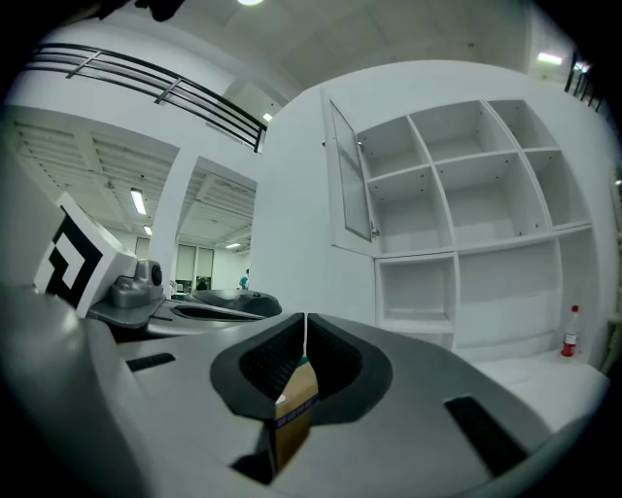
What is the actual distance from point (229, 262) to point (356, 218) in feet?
23.953

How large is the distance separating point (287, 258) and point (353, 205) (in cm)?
84.0

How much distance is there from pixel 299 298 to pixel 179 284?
23.310 feet

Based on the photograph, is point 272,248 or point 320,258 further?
point 272,248

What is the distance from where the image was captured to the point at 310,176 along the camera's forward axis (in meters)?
1.145

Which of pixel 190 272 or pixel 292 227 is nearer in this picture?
pixel 292 227

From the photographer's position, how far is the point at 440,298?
498 millimetres

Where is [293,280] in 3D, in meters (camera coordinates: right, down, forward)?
(-0.119, 0.263, 1.067)

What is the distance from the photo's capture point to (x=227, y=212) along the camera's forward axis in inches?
111.33

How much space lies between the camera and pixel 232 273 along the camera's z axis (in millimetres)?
6511

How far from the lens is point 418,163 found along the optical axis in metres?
0.619

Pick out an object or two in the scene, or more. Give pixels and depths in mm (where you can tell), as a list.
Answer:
- red-capped bottle [569,333]
- door [351,177]: 430 mm

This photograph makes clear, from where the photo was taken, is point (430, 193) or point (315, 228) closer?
point (430, 193)

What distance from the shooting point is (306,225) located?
3.539 feet

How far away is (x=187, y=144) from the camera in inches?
41.77

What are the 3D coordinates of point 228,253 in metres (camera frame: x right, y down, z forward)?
(-3.871, 0.392, 6.485)

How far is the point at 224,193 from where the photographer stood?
2.311 metres

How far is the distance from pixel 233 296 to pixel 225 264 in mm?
6721
